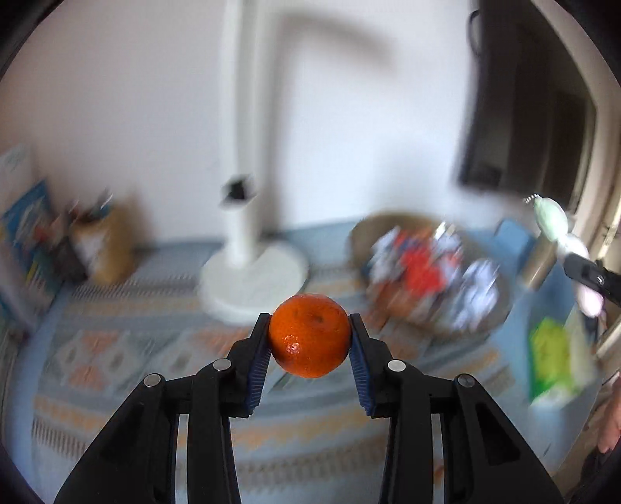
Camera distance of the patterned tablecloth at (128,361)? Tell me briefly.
Somewhere near 8.3 in.
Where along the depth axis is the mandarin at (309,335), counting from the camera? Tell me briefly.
Close to 3.8 in.
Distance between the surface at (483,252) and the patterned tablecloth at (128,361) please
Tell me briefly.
It's about 21.7 in.
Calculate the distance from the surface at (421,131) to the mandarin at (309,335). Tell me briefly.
The distance is about 16.3 in.
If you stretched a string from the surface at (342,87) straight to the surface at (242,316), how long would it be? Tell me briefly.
Around 13.9 in, point to point.
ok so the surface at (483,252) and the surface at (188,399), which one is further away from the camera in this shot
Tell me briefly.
That would be the surface at (483,252).
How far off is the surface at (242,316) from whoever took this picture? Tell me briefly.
Around 11.1 in.
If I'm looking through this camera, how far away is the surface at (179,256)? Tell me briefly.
The surface at (179,256) sits about 14.6 in away.
